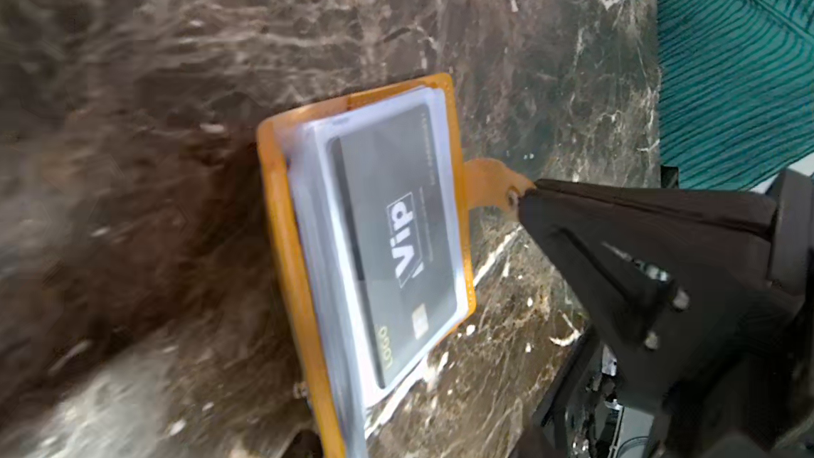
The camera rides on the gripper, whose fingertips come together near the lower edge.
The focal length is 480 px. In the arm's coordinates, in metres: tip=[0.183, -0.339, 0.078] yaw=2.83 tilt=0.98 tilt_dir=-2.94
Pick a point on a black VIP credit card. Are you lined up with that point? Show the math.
Black VIP credit card: at (383, 159)
Spot straight below the gripper: (225, 368)
Gap right in the picture ≈ 0.053 m
Gap up in the picture ≈ 0.054 m
Picture right, in the arm's axes = (cos(yaw), sin(yaw)) = (cos(2.83), sin(2.83)) = (-0.952, 0.307)
Picture up, in the arm's axes = (-sin(yaw), cos(yaw)) = (-0.307, -0.952)
Move = gap right · picture right + gap up · picture up = 0.053 · (-0.952, 0.307) + 0.054 · (-0.307, -0.952) = (-0.067, -0.035) m
Goal = tip + move = (0.183, -0.339) + (-0.067, -0.035) = (0.116, -0.374) m
Distance to move = √((-0.067)² + (-0.035)²) = 0.076 m
Lined up (within 0.02 m)? 0.076 ≥ 0.02, so no
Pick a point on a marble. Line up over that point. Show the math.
Marble: at (28, 411)
Spot straight below the gripper: (225, 368)
Gap right in the picture ≈ -0.044 m
Gap up in the picture ≈ 0.006 m (measured in the arm's xy plane; from this camera angle, the point appears below the landing spot)
Picture right, in the arm's axes = (cos(yaw), sin(yaw)) = (cos(2.83), sin(2.83)) = (-0.952, 0.307)
Picture up, in the arm's axes = (-sin(yaw), cos(yaw)) = (-0.307, -0.952)
Move = gap right · picture right + gap up · picture up = -0.044 · (-0.952, 0.307) + 0.006 · (-0.307, -0.952) = (0.040, -0.019) m
Goal = tip + move = (0.183, -0.339) + (0.040, -0.019) = (0.223, -0.358) m
Distance to move = √(0.040² + (-0.019)²) = 0.044 m
Lined up before the move (within 0.02 m)? 0.044 ≥ 0.02, so no
